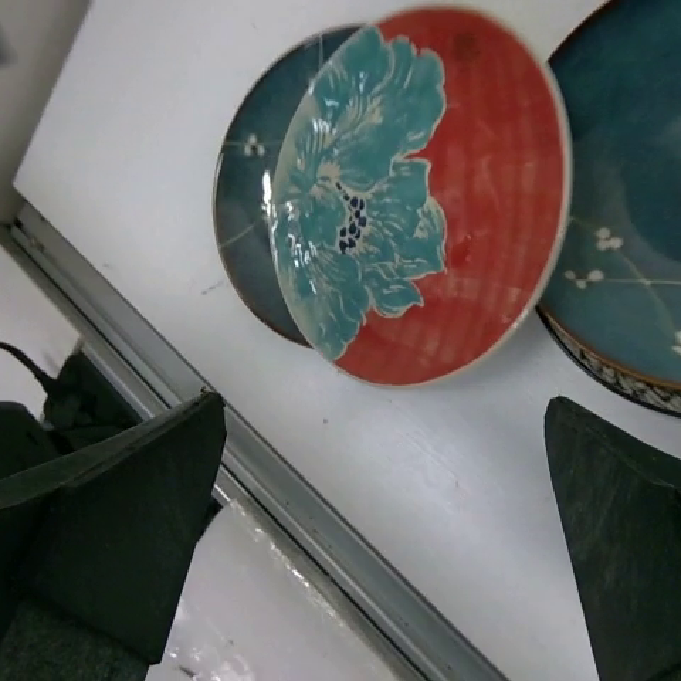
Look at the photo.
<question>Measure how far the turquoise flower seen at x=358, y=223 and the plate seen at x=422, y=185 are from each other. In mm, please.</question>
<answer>roughly 54 millimetres</answer>
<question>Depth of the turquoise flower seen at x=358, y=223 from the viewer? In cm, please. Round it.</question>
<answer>Roughly 36 centimetres.</answer>
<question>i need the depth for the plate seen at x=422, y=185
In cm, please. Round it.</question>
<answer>Close to 33 centimetres.</answer>
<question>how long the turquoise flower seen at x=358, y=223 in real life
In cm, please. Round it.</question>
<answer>18 centimetres.</answer>
